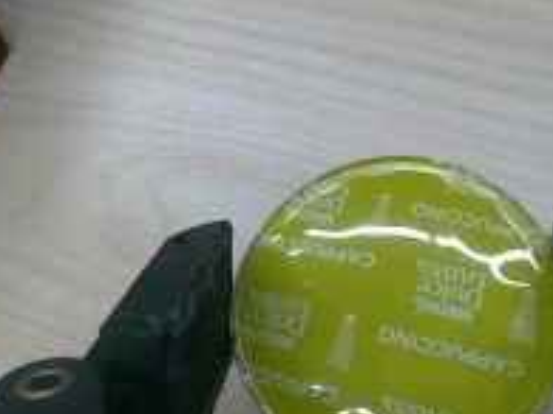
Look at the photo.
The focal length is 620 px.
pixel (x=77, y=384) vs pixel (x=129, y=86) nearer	Pixel (x=77, y=384)
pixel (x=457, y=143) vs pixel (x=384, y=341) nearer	Pixel (x=384, y=341)
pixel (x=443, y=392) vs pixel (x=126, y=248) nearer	Pixel (x=443, y=392)
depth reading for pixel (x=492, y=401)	0.075 meters
